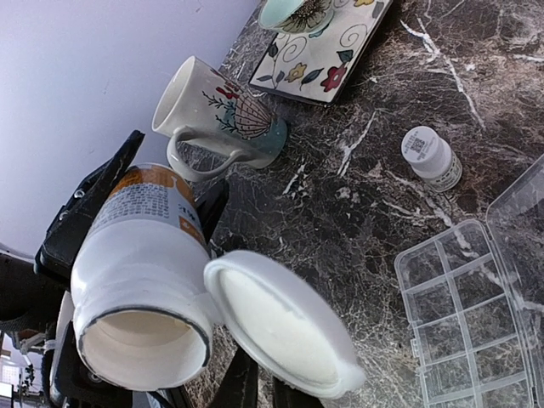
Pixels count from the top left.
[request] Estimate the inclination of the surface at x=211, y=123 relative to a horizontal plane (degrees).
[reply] Roughly 86°
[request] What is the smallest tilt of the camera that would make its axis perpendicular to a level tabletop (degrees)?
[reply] Roughly 52°
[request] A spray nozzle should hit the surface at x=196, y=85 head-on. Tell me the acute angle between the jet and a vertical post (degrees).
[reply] Roughly 88°
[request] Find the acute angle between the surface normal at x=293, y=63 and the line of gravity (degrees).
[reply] Roughly 0°
